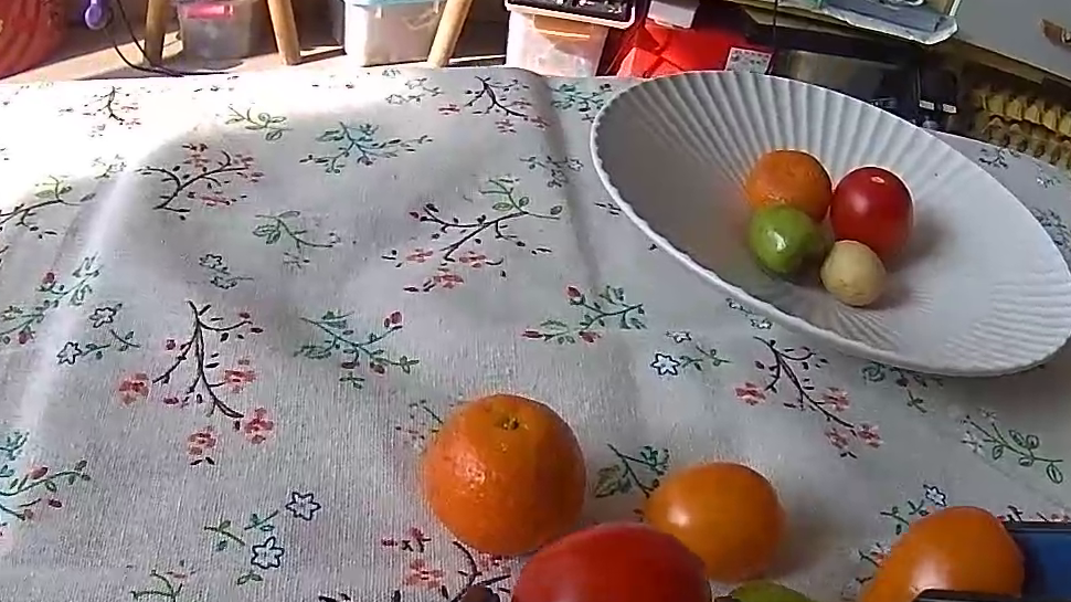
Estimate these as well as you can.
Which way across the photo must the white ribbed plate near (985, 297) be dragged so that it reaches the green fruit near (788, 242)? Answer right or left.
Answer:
Left.
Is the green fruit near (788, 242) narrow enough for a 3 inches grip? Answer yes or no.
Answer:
Yes.
